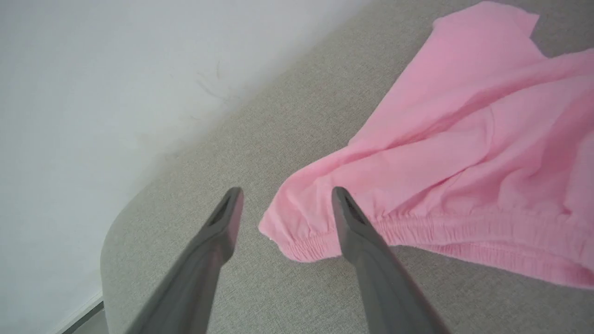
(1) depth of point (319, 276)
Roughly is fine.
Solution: 19 centimeters
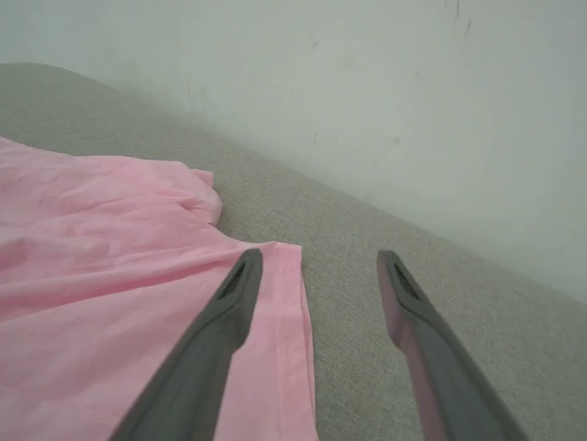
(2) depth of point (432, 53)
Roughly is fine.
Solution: 34 centimeters
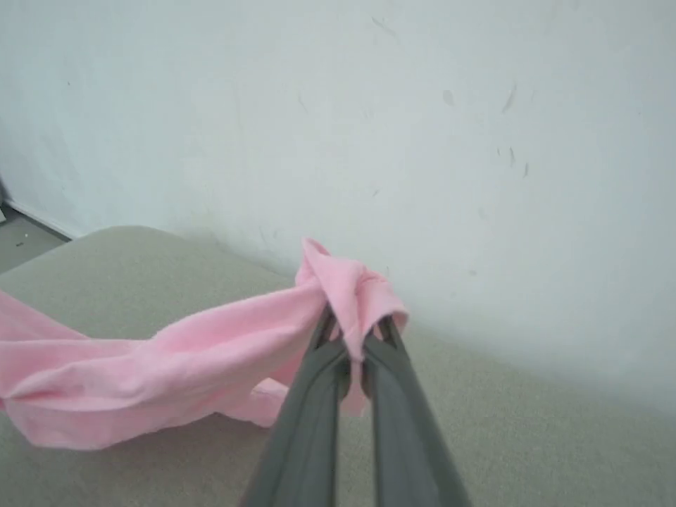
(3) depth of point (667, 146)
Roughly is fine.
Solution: 28 centimeters
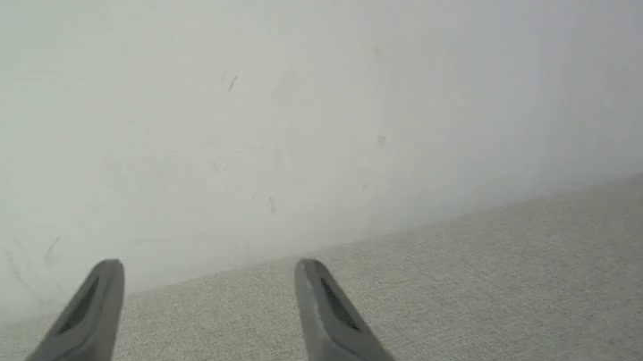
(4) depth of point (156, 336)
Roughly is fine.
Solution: 26 centimeters
